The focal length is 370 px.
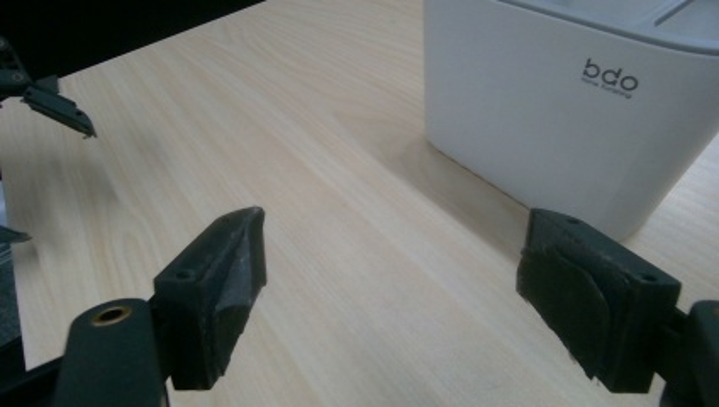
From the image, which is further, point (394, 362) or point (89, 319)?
point (394, 362)

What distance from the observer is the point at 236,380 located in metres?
0.175

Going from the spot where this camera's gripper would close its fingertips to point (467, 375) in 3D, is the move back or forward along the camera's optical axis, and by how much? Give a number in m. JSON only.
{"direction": "forward", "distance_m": 0.054}

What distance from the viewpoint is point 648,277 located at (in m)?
0.066

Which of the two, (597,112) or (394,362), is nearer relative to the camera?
(597,112)

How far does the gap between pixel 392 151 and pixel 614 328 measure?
20.8 cm

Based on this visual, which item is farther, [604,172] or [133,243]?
[133,243]

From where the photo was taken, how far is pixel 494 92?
0.615 ft

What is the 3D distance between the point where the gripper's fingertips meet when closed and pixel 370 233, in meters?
0.111

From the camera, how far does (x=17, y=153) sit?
315 mm

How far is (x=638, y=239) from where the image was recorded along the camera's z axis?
0.660ft

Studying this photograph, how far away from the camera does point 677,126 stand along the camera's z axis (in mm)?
134

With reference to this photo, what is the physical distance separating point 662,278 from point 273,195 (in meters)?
0.217

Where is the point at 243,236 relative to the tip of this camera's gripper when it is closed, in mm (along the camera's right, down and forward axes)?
(-35, 1, -28)

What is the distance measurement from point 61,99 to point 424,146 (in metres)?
0.244

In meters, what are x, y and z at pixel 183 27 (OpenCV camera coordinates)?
(-0.236, -0.236, 0.493)

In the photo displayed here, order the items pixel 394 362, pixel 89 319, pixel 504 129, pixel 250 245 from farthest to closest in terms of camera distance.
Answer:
pixel 504 129
pixel 394 362
pixel 250 245
pixel 89 319

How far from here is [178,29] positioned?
0.491 metres

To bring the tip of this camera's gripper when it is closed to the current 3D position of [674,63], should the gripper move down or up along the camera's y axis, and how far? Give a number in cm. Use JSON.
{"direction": "up", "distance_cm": 5.3}

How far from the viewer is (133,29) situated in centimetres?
46.2

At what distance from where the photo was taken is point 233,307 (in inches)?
3.06

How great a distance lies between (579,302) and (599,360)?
11 millimetres

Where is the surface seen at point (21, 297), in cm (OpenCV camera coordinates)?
(-20.2, 5.7, 21.9)

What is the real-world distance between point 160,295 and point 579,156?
0.578 feet

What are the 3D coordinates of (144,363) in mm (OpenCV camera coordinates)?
(-30, 23, 51)

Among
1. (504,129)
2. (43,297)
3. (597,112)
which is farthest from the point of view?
(43,297)
